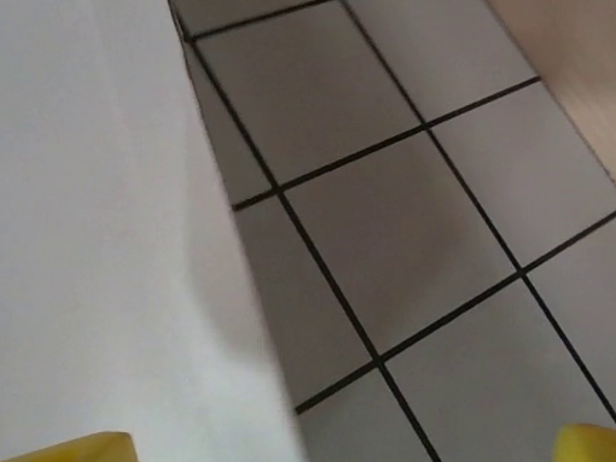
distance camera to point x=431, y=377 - 11 in
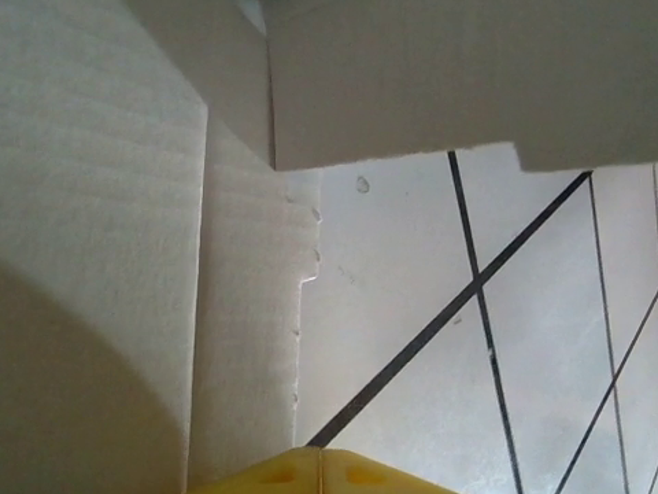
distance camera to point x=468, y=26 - 3 in
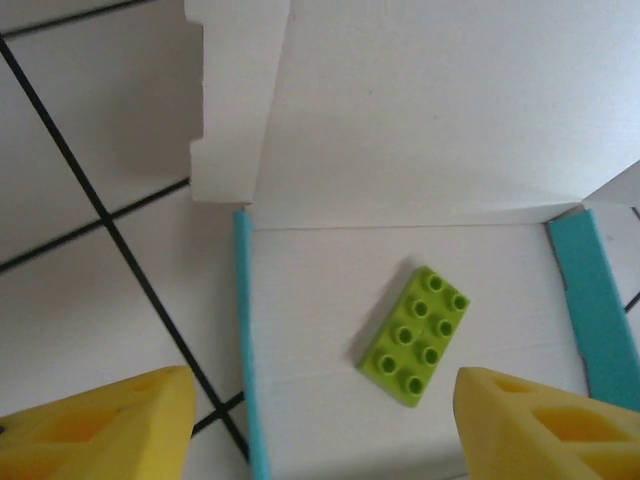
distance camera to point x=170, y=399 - 3 in
